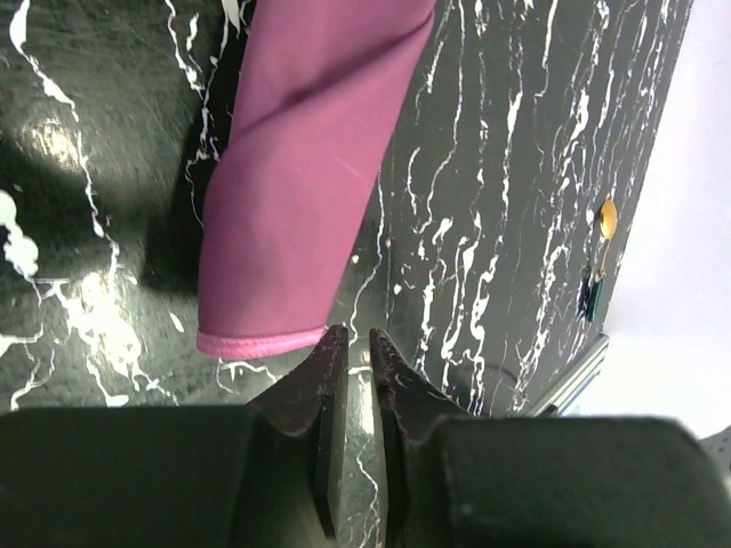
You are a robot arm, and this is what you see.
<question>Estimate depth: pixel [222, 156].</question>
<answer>Around 16 cm</answer>
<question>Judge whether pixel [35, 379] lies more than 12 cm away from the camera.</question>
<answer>Yep</answer>
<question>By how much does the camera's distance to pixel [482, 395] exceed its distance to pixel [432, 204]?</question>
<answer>Around 17 cm</answer>
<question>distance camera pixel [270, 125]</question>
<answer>Around 16 cm</answer>
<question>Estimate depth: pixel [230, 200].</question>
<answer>Around 16 cm</answer>
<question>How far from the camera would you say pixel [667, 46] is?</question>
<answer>Around 51 cm</answer>
